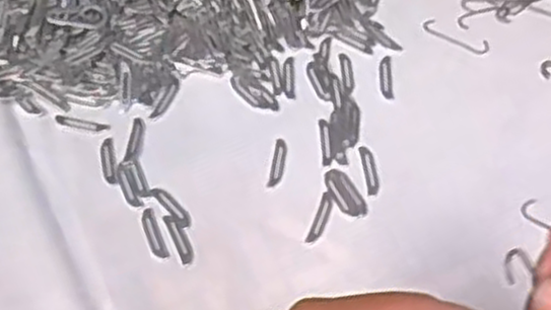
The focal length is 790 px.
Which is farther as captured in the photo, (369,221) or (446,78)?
(446,78)

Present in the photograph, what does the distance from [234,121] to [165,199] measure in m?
0.063

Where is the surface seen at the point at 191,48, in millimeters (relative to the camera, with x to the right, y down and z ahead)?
(-52, -66, 492)

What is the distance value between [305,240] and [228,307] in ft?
0.178

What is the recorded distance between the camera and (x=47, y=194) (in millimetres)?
452

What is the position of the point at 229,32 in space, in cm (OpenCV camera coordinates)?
(-2.8, -7.6, 49.1)

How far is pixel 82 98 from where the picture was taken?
48.2cm

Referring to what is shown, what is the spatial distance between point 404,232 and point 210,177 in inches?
4.46

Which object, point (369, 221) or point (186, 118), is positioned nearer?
point (369, 221)

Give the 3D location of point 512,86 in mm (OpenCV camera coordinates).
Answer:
(140, -40, 461)

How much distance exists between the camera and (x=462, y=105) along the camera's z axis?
1.494ft

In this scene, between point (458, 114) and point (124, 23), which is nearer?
point (458, 114)

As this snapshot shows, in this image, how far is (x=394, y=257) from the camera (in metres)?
0.410

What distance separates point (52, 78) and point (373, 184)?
8.10 inches

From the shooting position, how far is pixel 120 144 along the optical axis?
18.29 inches

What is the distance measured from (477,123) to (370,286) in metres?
0.117

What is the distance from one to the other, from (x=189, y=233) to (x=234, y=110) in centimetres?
8.3

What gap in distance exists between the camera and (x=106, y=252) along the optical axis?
43.0 centimetres

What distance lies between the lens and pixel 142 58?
49.1cm

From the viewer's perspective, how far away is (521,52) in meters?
0.473

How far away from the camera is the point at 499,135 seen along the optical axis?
0.443 m
